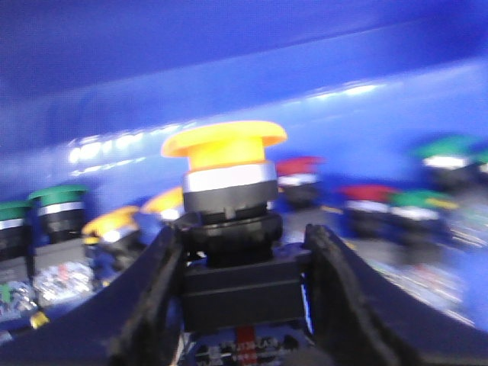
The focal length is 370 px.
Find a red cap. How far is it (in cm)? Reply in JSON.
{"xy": [368, 192], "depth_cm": 25.9}
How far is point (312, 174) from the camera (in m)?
0.27
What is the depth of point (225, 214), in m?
0.11
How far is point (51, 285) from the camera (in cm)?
24.4
